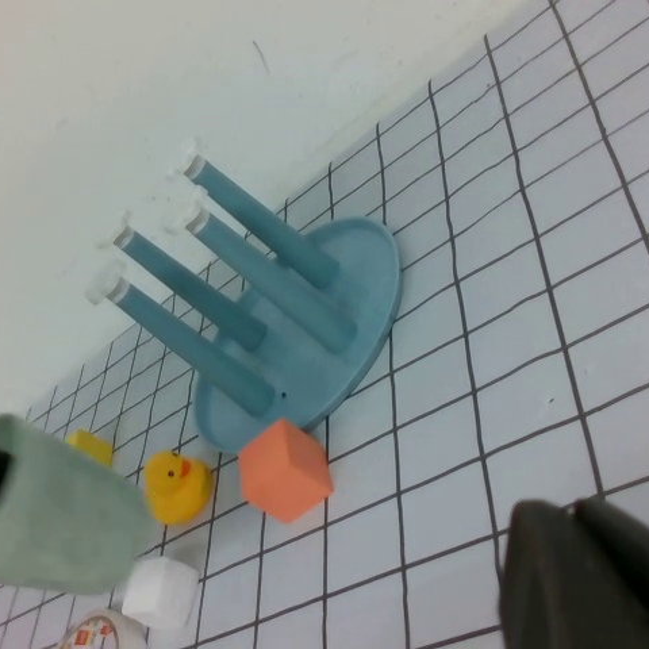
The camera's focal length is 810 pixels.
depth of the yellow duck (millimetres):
490
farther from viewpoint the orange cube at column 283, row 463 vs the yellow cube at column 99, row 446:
yellow cube
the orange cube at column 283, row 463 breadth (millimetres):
49
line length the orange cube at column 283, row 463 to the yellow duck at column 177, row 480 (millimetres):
105
